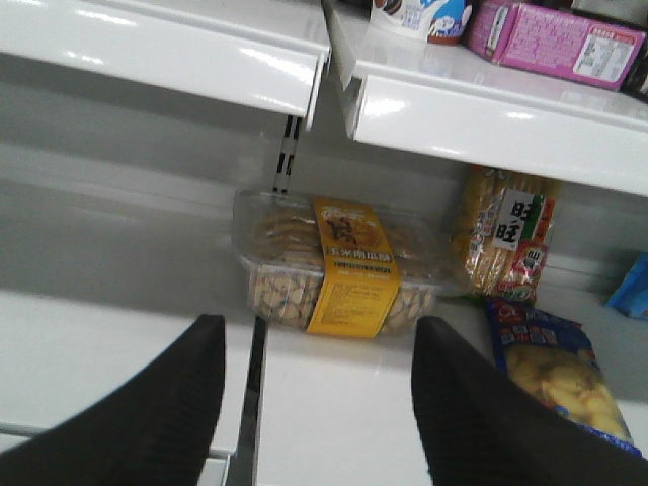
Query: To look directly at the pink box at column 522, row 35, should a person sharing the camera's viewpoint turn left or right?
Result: Right.
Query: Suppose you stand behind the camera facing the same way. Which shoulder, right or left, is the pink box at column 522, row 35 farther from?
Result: Left.
